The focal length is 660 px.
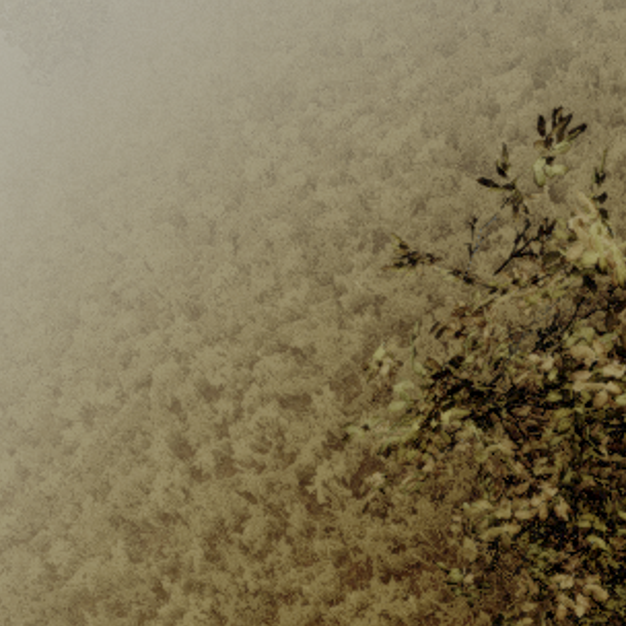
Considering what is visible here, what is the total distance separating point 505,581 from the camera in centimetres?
686

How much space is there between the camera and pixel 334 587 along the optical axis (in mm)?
7477

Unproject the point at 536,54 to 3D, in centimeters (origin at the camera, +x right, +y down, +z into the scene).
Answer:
(367, -427, 1278)

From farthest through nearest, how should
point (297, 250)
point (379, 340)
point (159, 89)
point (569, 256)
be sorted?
point (159, 89) → point (297, 250) → point (379, 340) → point (569, 256)

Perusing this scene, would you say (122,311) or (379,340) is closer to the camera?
(379,340)

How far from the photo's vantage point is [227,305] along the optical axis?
11888 mm

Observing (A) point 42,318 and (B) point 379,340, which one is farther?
(A) point 42,318

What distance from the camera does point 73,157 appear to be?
20.5 metres

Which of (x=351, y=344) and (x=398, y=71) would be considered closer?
(x=351, y=344)

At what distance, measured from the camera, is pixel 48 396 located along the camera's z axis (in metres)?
12.8

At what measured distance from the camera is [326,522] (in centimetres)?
826

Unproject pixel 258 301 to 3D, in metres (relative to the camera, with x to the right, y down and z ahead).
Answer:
(-1.05, -0.16, 12.15)

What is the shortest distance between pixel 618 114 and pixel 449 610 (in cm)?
824

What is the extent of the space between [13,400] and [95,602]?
231 inches

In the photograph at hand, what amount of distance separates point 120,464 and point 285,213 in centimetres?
609

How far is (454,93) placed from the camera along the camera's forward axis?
45.4ft

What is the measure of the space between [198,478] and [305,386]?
219 centimetres

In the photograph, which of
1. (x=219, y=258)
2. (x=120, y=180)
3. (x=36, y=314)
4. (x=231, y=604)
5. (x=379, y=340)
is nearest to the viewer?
(x=231, y=604)

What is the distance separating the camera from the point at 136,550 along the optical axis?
9178mm

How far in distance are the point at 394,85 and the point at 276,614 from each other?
11.7 m

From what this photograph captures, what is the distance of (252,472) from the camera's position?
29.7ft

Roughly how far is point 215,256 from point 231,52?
9.42 metres

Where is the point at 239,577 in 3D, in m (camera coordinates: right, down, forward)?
(-0.89, 3.23, 7.61)
